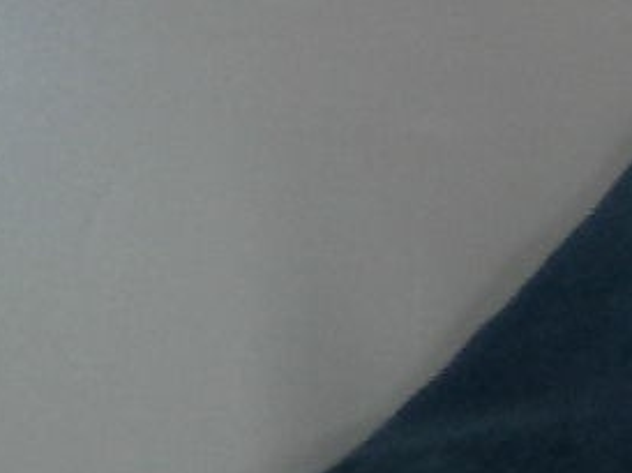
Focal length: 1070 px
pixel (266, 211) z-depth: 8.0 in
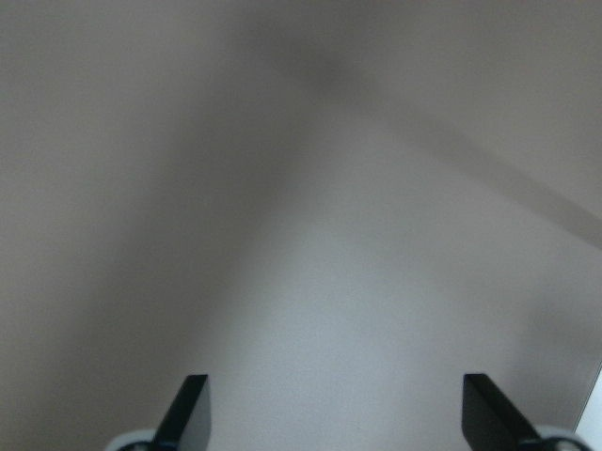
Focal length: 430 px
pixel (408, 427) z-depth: 16.7 in
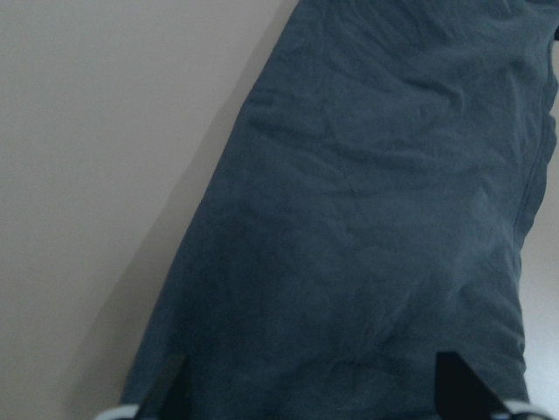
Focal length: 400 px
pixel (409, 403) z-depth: 11.2 in
